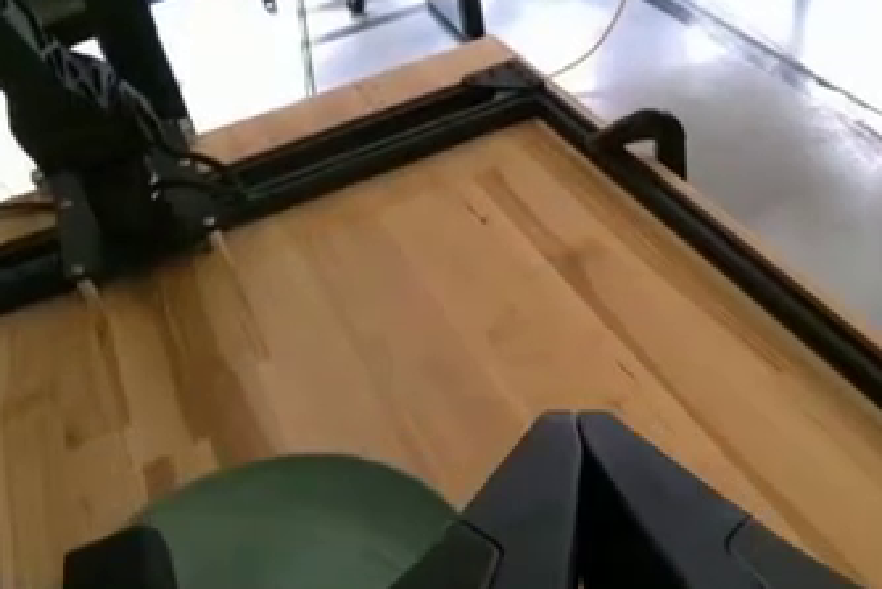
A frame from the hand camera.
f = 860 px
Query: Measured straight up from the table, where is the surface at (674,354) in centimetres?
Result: 0.0
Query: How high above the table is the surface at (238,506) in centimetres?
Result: 2.0
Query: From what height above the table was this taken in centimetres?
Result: 42.0
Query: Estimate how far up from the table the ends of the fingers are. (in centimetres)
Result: 33.2
